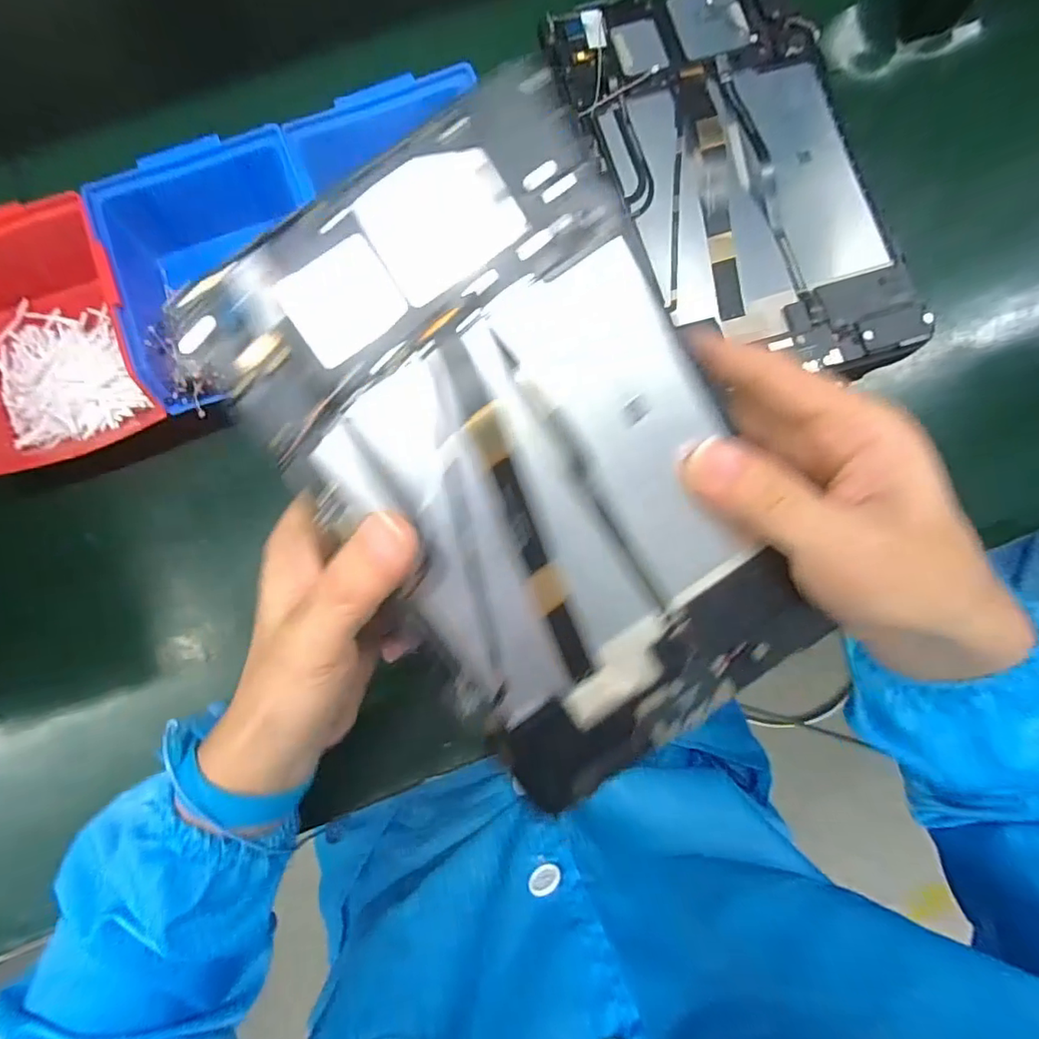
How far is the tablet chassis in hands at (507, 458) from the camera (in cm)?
20.2
